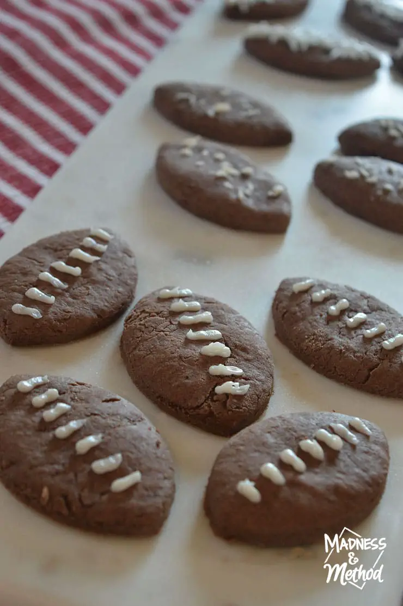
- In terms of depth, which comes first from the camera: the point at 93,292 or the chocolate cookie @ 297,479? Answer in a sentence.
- The closer one is the chocolate cookie @ 297,479.
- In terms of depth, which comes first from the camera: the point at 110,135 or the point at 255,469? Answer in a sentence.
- The closer one is the point at 255,469.
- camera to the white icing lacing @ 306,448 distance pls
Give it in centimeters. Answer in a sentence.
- It's roughly 30.3 centimetres from the lens.
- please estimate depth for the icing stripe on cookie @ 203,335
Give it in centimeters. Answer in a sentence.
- It's 33.2 centimetres away.
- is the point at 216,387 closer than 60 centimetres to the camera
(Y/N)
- Y
